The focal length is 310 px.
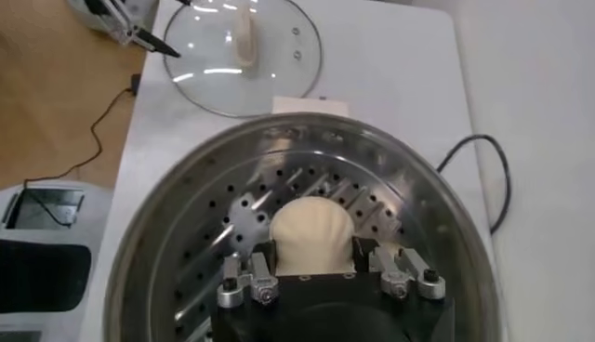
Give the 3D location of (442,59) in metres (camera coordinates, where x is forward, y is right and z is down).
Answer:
(0.594, 0.277, -0.230)

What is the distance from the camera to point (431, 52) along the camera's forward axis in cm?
59.5

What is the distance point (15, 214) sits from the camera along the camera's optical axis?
2.882 feet

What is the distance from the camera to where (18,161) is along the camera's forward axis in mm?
1141

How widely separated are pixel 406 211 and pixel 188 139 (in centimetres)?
34.1

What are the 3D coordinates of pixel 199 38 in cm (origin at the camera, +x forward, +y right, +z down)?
(53.6, -17.7, -24.3)

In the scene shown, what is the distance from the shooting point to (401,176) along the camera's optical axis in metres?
0.301

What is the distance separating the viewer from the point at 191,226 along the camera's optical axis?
0.970 ft

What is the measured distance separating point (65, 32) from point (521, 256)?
5.979 ft

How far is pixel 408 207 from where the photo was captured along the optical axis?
1.033 ft

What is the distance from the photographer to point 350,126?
281 mm

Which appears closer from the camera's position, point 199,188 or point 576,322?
point 199,188

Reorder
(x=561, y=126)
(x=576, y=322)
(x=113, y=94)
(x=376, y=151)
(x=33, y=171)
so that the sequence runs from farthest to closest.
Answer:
(x=113, y=94)
(x=33, y=171)
(x=561, y=126)
(x=576, y=322)
(x=376, y=151)

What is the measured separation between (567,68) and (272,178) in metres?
0.404

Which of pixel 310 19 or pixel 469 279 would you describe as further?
pixel 310 19

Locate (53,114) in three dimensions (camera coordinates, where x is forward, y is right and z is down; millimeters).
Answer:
(1224, -996, -251)

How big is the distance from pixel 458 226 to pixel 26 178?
1436 mm

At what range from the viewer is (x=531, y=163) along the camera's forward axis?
435 millimetres

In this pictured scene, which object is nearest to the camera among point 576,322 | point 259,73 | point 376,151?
point 376,151

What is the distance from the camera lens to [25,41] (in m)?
1.319

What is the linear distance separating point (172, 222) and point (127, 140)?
258 mm

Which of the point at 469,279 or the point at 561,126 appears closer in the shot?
the point at 469,279

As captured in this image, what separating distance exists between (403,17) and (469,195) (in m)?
0.377
